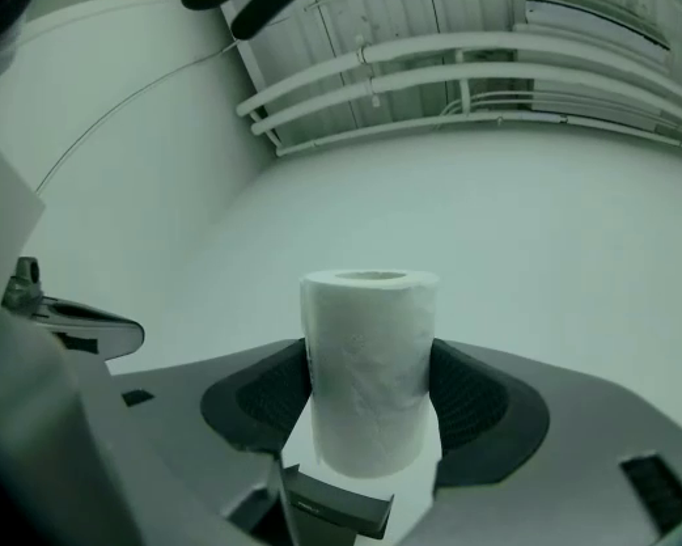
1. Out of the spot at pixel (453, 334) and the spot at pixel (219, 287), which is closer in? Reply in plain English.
The spot at pixel (453, 334), I think.
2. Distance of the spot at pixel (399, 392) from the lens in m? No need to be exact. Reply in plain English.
Depth: 0.08 m.
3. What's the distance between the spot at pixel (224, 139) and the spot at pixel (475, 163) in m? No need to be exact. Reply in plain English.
About 1.59 m, straight-line.
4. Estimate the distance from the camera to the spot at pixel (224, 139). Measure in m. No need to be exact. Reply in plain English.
It's roughly 1.15 m from the lens.
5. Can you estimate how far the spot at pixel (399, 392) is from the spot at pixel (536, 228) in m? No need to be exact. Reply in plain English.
Just about 0.62 m.
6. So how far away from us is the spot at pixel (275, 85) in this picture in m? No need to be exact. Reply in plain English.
The camera is 0.93 m from the spot at pixel (275, 85).
